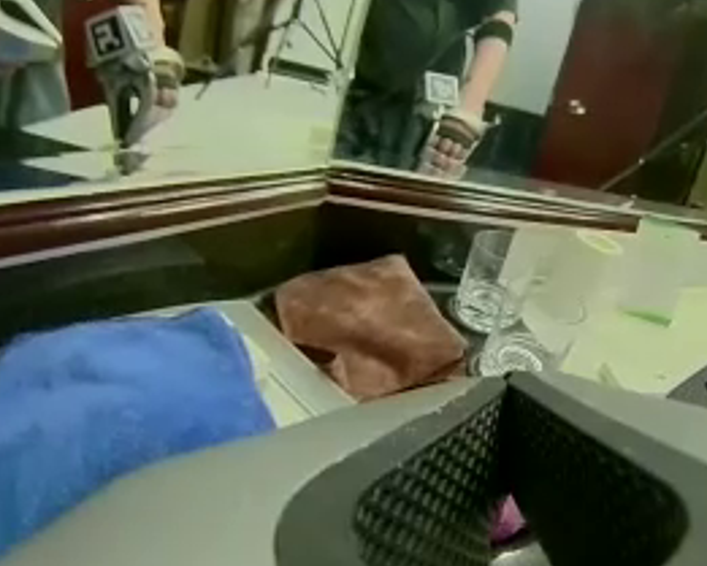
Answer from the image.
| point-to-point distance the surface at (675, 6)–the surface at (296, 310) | 241.3 cm |
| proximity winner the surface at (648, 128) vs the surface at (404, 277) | the surface at (404, 277) |
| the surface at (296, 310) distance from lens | 39.7 cm |
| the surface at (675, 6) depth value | 134.0 cm |
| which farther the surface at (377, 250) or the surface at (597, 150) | the surface at (597, 150) |
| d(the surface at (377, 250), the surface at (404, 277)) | 5.6 cm |
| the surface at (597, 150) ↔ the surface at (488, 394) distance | 217.8 cm |
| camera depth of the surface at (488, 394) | 10.2 cm |
